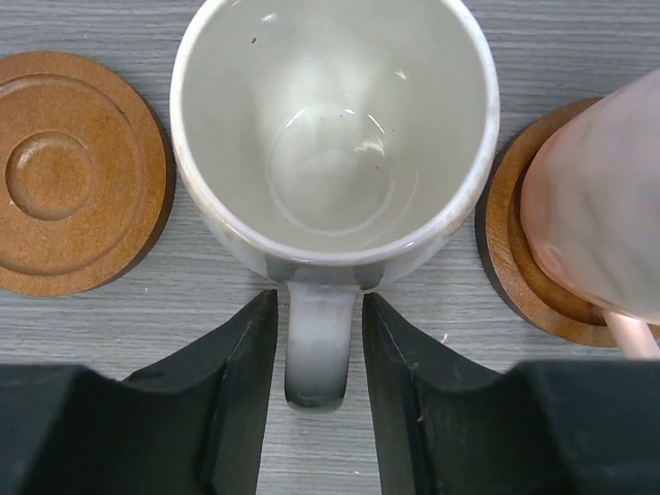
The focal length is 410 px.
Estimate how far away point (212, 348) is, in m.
0.091
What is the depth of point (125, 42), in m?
0.187
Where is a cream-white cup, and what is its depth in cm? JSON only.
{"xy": [330, 135], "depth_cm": 16.6}
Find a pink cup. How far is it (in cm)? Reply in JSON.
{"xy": [598, 206], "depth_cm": 11.7}
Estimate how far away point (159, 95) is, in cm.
18.7
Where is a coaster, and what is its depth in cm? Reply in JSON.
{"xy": [513, 263], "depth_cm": 17.5}
